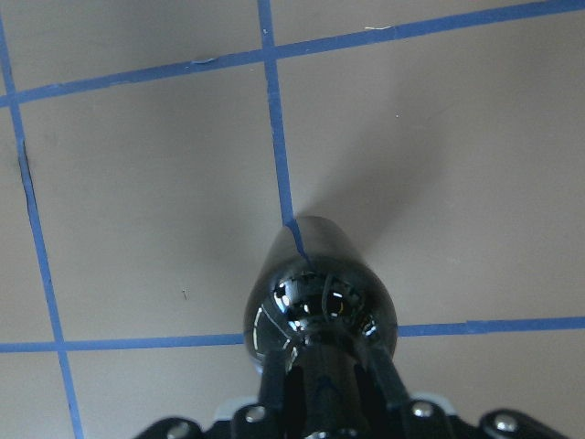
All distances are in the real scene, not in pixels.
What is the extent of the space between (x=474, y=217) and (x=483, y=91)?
0.095 metres

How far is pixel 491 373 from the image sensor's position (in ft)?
1.143

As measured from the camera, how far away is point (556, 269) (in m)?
0.328

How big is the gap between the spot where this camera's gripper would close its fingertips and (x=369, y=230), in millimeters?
199

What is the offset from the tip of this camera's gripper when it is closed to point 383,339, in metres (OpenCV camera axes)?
(0.026, -0.007, 0.023)

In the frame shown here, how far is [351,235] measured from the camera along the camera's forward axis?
350mm

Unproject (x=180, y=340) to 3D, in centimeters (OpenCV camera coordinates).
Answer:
(-10.8, 11.5, 39.0)

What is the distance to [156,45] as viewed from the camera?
352mm

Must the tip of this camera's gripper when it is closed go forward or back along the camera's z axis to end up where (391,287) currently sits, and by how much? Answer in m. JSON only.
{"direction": "forward", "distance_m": 0.191}

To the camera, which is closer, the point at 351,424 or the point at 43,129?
the point at 351,424

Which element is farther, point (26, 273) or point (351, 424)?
point (26, 273)

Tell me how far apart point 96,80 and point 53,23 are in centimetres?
6.2

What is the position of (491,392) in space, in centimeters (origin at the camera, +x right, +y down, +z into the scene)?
(16.1, 14.7, 35.1)

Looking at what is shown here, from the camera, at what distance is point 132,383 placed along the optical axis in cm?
40.6

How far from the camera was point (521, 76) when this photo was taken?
311mm

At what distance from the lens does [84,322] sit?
0.404 meters

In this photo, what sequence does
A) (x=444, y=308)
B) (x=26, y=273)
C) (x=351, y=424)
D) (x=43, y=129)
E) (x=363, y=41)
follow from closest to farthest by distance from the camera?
1. (x=351, y=424)
2. (x=363, y=41)
3. (x=444, y=308)
4. (x=43, y=129)
5. (x=26, y=273)

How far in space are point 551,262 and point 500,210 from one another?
56 millimetres

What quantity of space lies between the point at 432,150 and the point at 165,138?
0.222m

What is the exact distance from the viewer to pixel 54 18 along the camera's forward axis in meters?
0.363

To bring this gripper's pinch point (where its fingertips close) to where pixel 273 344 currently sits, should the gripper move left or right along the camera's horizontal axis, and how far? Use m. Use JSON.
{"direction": "left", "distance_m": 0.021}

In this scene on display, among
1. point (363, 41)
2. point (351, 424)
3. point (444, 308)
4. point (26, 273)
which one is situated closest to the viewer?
point (351, 424)

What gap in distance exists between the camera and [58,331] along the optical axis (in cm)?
41.1

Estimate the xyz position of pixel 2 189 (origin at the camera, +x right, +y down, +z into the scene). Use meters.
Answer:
(-0.279, -0.025, 0.397)

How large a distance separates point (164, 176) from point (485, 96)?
0.268 meters

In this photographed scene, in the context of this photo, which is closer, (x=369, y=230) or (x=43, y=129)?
(x=369, y=230)
